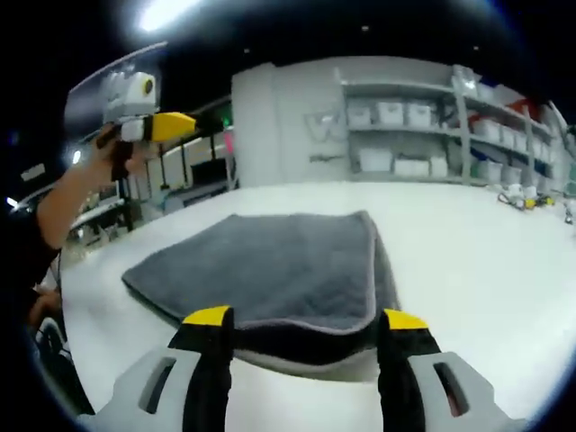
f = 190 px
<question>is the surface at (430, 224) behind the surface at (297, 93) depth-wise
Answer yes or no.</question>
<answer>no</answer>
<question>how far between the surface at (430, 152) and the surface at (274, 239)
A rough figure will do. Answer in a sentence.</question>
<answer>The segment joining the surface at (430, 152) and the surface at (274, 239) has a length of 2.8 metres.</answer>
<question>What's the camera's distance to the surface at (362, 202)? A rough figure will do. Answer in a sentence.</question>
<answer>The estimated depth of the surface at (362, 202) from the camera is 0.6 metres.</answer>
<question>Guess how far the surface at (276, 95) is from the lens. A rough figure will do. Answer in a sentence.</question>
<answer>Looking through the camera, the surface at (276, 95) is about 2.3 metres away.</answer>
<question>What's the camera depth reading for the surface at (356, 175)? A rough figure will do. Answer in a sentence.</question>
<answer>The z-distance from the camera to the surface at (356, 175) is 2.1 metres.</answer>
